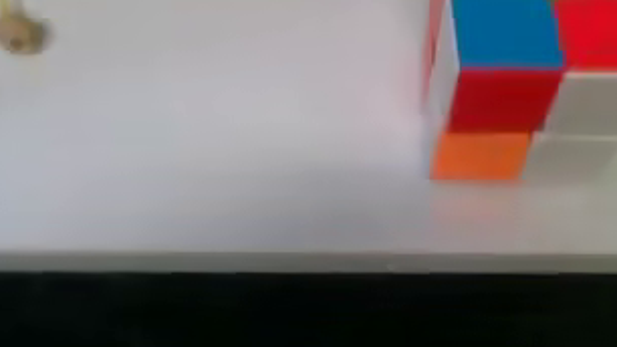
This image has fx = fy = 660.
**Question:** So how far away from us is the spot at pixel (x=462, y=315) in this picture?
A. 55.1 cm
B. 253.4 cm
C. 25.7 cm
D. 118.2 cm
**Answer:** C

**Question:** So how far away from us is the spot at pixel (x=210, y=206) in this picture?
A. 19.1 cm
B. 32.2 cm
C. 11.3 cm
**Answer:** A

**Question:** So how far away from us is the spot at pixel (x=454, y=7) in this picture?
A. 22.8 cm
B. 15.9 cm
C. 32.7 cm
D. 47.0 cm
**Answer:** B

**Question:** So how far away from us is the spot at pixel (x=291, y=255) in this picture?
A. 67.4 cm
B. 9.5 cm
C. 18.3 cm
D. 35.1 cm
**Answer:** C

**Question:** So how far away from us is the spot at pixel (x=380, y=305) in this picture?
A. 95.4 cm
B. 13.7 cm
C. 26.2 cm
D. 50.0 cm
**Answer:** C

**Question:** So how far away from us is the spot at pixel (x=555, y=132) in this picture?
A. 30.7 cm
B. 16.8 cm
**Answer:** B

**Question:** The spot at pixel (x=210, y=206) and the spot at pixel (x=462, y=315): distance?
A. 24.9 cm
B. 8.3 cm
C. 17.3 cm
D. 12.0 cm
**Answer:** D

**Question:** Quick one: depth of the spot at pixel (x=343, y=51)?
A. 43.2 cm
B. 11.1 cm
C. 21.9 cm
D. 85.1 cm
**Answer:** C

